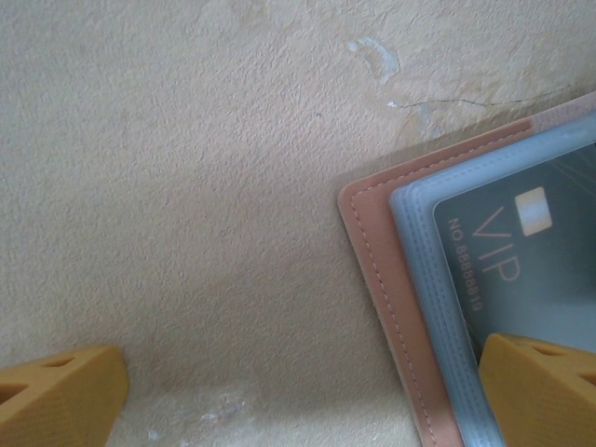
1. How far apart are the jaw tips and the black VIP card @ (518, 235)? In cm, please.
6.5 centimeters
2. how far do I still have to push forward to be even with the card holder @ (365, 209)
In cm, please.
2.0 centimeters
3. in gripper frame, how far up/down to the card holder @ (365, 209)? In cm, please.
3.2 centimeters up
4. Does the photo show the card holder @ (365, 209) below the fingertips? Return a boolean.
false
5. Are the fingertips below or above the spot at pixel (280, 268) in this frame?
below
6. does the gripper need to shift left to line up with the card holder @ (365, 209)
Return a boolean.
false
